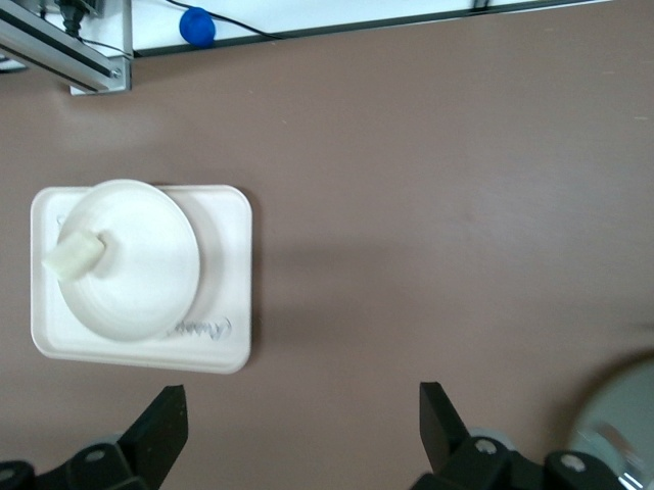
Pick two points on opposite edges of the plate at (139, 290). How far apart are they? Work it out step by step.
Actual size ≈ 20.1 cm
Edge pixels: (127, 179), (131, 340)
Apparent size = √((131 - 127)² + (340 - 179)²) = 161 px
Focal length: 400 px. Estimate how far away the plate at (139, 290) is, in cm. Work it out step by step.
Distance = focal length × actual size / apparent size = 400 × 20.1 / 161 = 49.9 cm
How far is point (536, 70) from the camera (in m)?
0.405
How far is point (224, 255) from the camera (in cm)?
47.2
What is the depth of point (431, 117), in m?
0.426
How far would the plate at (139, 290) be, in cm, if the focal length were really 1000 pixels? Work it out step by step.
Distance = focal length × actual size / apparent size = 1000 × 20.1 / 161 = 124.8 cm
